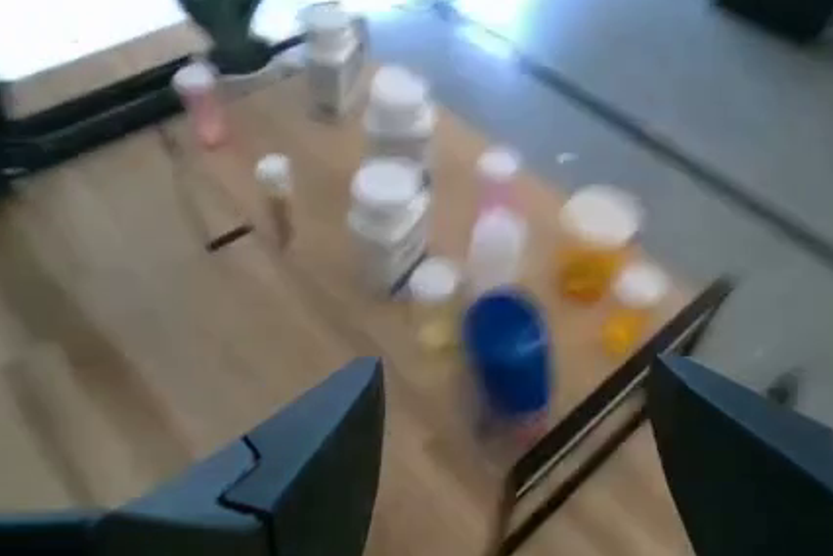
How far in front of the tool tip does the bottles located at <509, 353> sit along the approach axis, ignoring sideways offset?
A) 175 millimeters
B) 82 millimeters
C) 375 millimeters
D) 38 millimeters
A
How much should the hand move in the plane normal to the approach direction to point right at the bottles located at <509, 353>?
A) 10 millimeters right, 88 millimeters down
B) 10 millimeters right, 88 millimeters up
A
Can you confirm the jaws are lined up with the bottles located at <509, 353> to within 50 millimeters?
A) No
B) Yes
A
